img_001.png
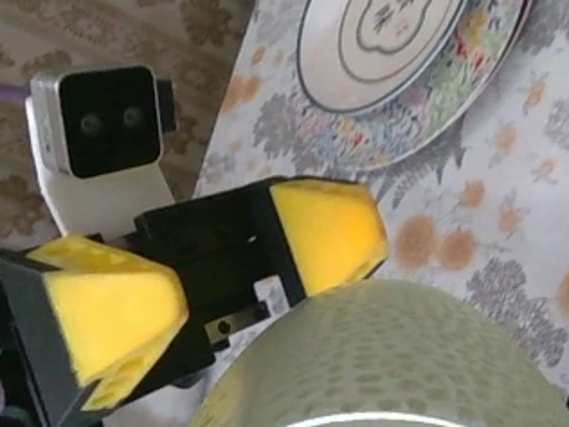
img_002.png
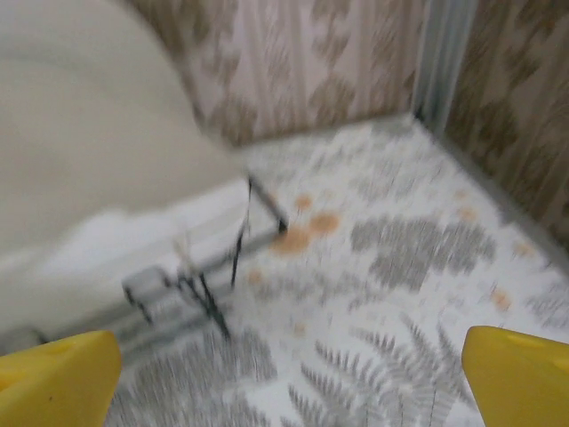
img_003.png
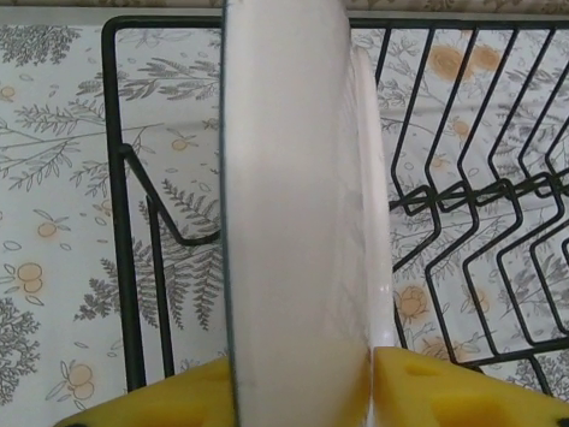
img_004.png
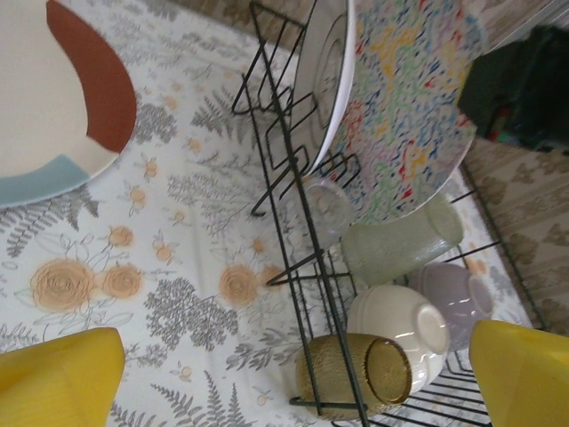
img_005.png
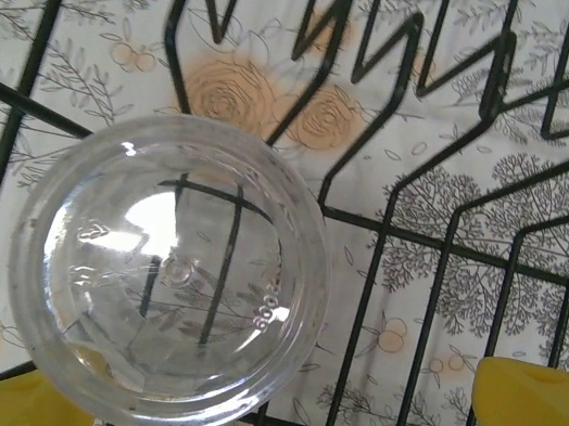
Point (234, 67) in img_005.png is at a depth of seven inches.
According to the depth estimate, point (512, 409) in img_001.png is three inches from the camera.
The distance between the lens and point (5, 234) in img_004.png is ten inches.
